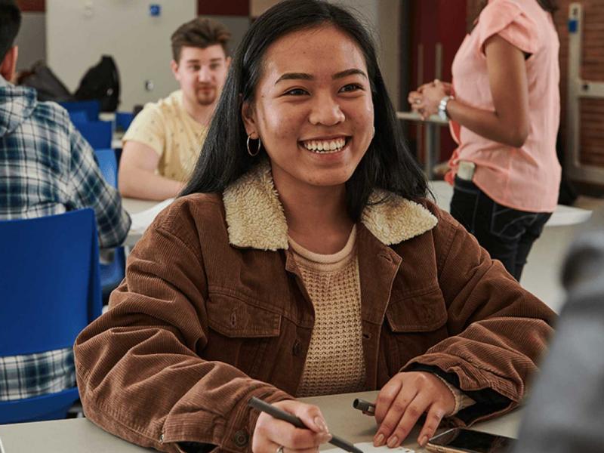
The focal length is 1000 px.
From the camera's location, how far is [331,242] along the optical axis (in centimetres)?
167

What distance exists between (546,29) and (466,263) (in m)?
1.24

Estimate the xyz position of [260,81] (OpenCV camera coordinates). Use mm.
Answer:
(-68, -240, 1667)

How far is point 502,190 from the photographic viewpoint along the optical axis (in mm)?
2737

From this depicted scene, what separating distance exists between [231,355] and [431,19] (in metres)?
9.72

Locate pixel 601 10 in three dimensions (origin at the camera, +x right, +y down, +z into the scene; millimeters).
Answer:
(2743, -1982, 9200)

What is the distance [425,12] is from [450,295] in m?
9.67

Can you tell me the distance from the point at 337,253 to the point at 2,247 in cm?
86

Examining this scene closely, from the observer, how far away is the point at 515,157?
9.08 feet

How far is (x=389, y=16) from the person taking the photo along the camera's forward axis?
11.2m

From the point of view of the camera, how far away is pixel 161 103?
4.13 meters

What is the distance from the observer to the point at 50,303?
2.27m

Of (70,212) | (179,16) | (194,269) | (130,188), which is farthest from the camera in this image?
(179,16)

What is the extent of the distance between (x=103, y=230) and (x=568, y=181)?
7003mm

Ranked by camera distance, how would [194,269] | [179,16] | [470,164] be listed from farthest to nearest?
[179,16], [470,164], [194,269]

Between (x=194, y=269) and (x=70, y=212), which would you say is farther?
(x=70, y=212)

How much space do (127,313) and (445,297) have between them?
540 mm

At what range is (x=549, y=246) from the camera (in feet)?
12.9

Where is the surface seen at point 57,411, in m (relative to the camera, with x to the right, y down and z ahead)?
(-0.59, 0.45, 2.42)

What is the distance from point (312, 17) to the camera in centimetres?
165

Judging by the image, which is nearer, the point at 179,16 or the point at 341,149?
the point at 341,149

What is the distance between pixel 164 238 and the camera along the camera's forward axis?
59.3 inches

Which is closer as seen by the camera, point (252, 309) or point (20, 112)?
point (252, 309)
